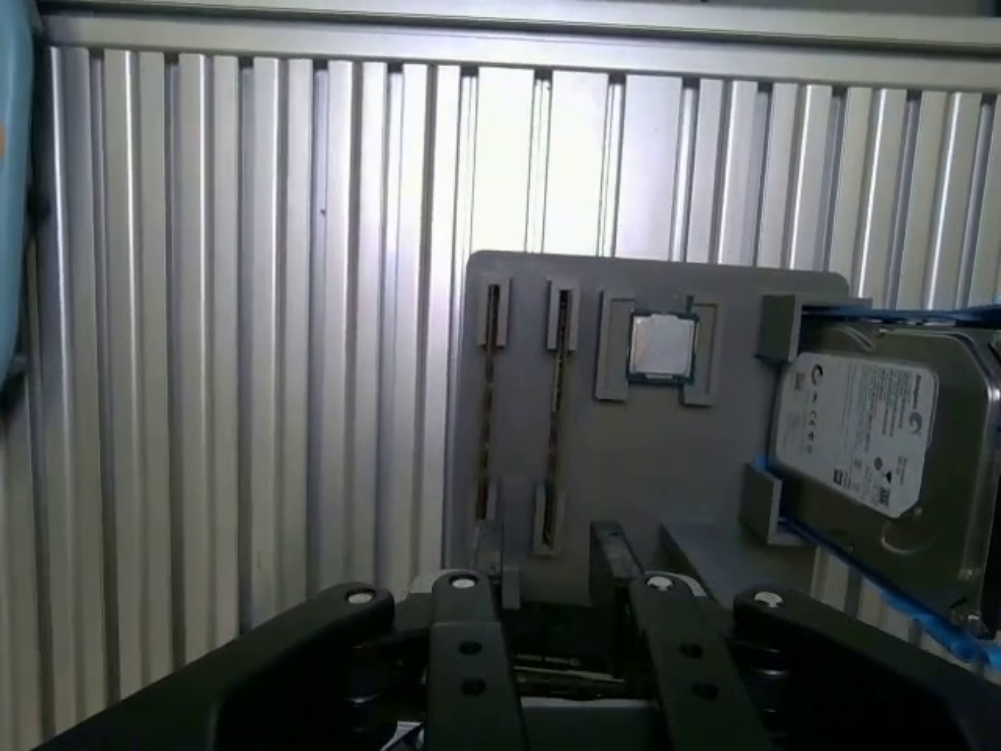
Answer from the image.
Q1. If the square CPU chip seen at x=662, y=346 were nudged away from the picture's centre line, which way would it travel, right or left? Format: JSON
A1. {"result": "right"}

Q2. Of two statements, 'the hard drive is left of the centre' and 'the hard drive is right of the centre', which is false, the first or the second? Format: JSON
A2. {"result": "the first"}

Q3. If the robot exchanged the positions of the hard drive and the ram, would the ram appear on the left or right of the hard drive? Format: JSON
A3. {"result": "right"}

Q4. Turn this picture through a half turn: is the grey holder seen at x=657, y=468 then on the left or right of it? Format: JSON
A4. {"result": "left"}

